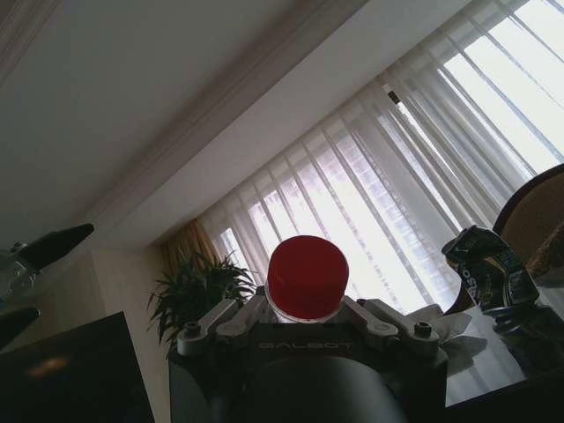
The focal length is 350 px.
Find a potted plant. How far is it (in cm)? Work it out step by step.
Pixel: (187, 294)
Edges: (154, 310), (232, 264)
Size in the image = √((232 − 154)² + (310 − 264)²) = 91 px
Physical size ≈ 59.4 cm
Depth = focal length × physical size ÷ size in the image = 350 × 59.4 ÷ 91 = 228.5 cm
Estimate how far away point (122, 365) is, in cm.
224.9
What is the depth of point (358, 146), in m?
2.656
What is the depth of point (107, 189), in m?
2.549
